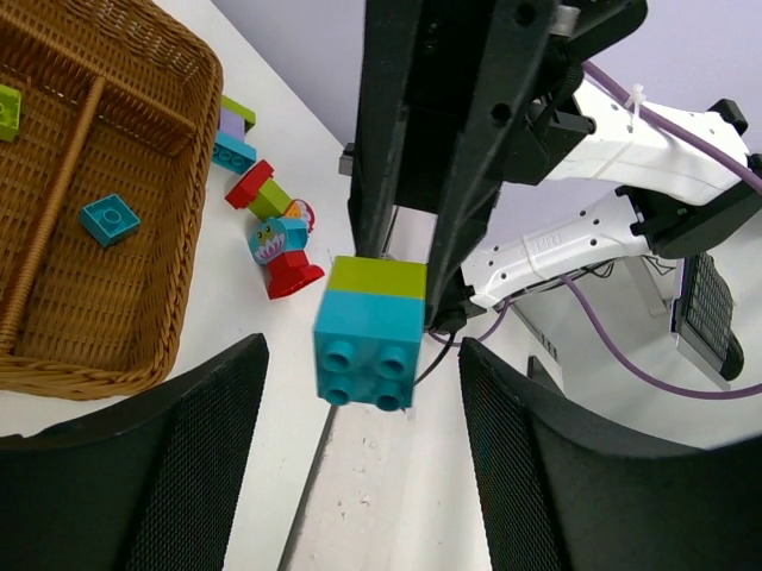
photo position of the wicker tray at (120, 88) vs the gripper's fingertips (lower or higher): Higher.
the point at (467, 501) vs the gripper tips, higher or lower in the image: Lower.
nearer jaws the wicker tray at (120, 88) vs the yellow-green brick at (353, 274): The yellow-green brick.
